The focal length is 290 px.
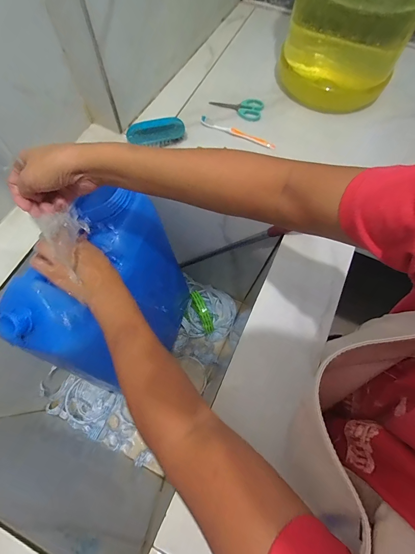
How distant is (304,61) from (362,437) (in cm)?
84.0

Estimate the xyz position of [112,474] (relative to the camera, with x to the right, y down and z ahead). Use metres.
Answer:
(-0.232, 0.483, 0.721)

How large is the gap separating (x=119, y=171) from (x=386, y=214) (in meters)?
0.260

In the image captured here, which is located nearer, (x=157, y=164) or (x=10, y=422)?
(x=157, y=164)

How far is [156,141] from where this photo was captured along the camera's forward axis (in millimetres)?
623

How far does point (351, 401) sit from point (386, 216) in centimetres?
18.5

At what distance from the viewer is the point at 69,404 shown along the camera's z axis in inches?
30.71

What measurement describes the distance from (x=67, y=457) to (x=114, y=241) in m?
0.541

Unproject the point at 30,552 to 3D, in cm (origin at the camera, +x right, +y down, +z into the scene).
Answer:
(-21.9, 34.1, 36.4)

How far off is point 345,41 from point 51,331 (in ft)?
2.869

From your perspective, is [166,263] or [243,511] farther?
[166,263]

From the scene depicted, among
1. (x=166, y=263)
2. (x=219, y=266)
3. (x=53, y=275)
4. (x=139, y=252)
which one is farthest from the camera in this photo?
(x=219, y=266)

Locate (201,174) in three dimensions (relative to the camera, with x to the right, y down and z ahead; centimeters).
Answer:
(-0.7, -11.1, 31.8)

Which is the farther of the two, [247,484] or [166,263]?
[166,263]

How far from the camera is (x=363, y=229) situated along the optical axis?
25.0cm

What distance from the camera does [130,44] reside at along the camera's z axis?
59.3 centimetres

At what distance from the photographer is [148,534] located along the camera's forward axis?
50.4 cm

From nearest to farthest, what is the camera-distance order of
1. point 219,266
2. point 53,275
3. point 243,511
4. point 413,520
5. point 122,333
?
point 413,520
point 243,511
point 122,333
point 53,275
point 219,266

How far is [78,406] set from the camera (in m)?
0.780

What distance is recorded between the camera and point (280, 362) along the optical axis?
19.09 inches

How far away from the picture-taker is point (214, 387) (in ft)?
2.657

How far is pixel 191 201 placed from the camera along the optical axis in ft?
1.141

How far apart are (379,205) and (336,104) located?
587 mm
